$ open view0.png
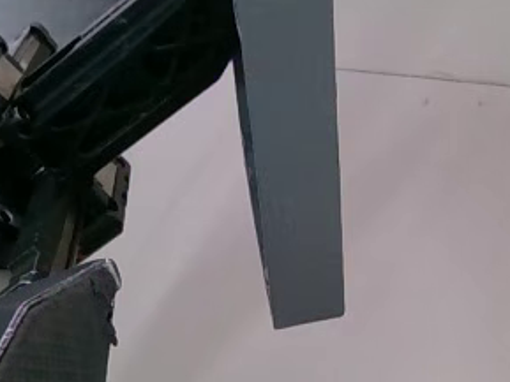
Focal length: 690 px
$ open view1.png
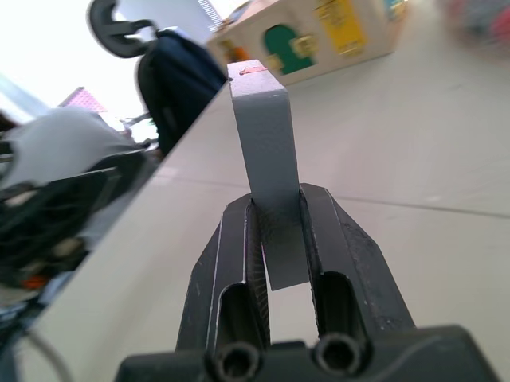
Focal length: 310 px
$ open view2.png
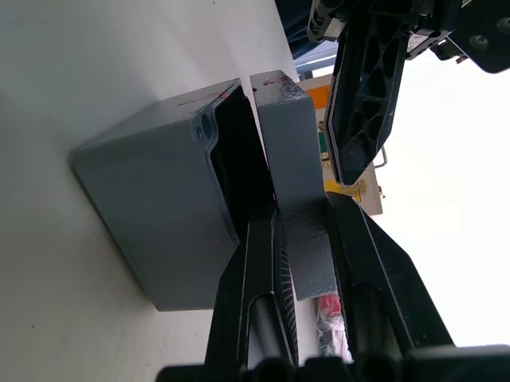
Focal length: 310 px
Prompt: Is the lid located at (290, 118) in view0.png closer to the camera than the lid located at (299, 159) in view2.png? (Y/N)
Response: N

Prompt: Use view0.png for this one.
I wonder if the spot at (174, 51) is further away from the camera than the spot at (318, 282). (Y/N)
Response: Y

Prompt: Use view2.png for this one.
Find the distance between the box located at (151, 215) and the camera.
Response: 0.095 metres

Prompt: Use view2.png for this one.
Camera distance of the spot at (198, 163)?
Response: 0.086 metres

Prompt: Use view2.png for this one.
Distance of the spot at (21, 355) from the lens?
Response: 0.072 metres

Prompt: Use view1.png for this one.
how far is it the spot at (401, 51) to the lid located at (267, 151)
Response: 0.464 metres

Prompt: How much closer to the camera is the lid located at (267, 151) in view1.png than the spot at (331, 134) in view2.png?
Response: 0.055 metres

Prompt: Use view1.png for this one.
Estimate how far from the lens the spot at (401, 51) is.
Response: 0.452 metres

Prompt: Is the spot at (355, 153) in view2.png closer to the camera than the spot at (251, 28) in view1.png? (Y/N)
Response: Y

